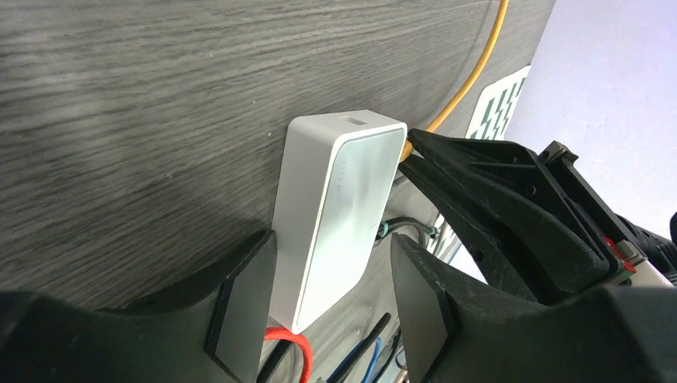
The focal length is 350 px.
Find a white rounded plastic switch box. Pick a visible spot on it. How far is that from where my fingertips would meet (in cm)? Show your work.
Where the fingertips would meet: at (330, 235), depth: about 14.9 cm
White rounded plastic switch box: at (344, 147), depth: about 12.7 cm
Ahead = object depth - fingertip depth = 12.7 - 14.9 = -2.2 cm
Right of the fingertips: about 0.5 cm
Down from the fingertips: about -3.5 cm
Distance = sqrt(ahead^2 + right^2 + down^2) = sqrt((-2.2)^2 + 0.5^2 + (-3.5)^2) = 4.2 cm
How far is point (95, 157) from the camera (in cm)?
7.9
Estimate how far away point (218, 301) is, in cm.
7.7
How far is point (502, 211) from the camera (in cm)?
18.9
